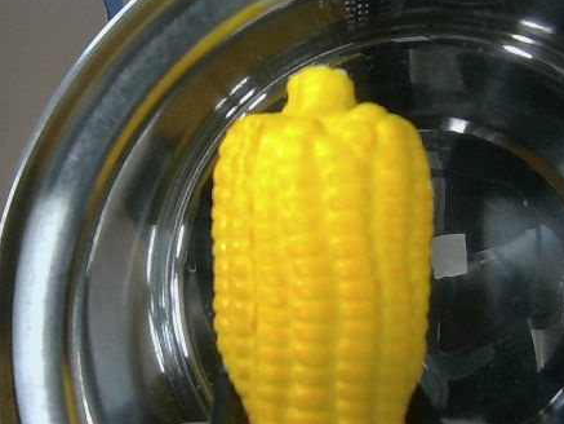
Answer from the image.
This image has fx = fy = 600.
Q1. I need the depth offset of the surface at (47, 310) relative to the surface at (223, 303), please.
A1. approx. 0.028 metres

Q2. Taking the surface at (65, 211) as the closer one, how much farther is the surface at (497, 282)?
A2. approx. 0.081 metres

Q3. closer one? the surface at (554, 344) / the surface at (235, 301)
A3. the surface at (235, 301)

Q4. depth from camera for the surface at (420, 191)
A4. approx. 0.131 metres

